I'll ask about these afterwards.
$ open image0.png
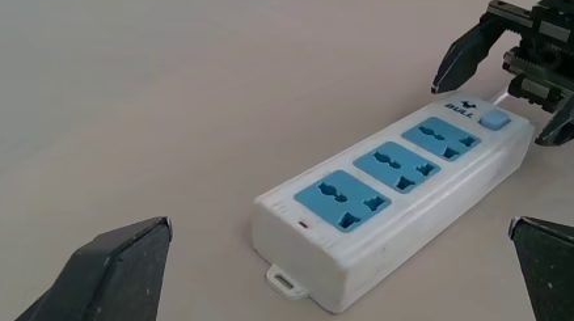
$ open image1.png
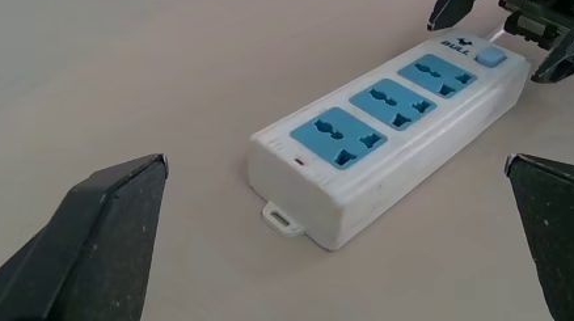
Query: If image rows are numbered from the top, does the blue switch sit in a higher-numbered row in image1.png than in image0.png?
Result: No
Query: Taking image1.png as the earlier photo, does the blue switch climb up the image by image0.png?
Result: No
